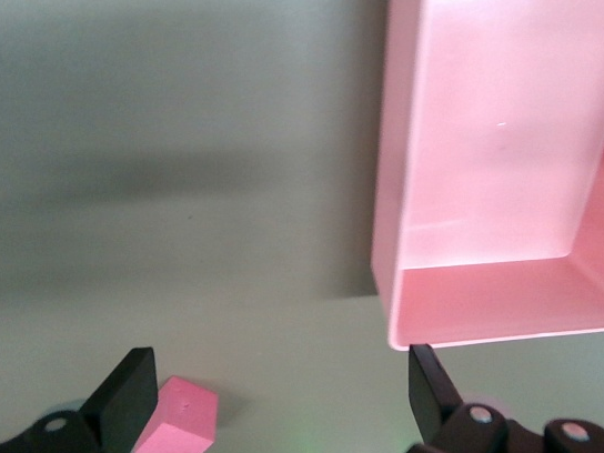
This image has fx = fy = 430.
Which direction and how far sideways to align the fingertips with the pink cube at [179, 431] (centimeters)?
Left 12.0 centimeters.
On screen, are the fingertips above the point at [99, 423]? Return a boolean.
True.
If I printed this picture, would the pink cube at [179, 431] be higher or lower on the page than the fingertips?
Lower.
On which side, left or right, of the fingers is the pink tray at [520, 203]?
Right.
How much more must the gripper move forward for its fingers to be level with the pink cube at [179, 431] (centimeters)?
24.6 centimeters.
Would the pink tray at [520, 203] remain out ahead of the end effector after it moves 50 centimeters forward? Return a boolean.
False
